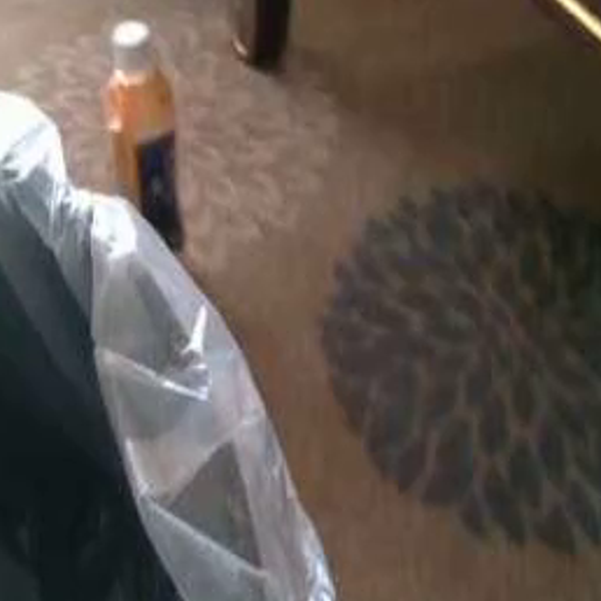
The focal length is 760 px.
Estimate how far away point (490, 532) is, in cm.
61.2
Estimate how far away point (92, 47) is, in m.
1.053
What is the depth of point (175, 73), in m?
1.006
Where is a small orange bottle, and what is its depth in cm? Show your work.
Pixel: (136, 94)
Opposite edges: (112, 139), (172, 134)
Span in the image = sqrt((172 - 112)^2 + (139 - 134)^2) = 60 px
Physical span: about 5.2 cm
Distance from the camera = focal length * physical span / span in the image = 760 * 5.2 / 60 = 65.9 cm
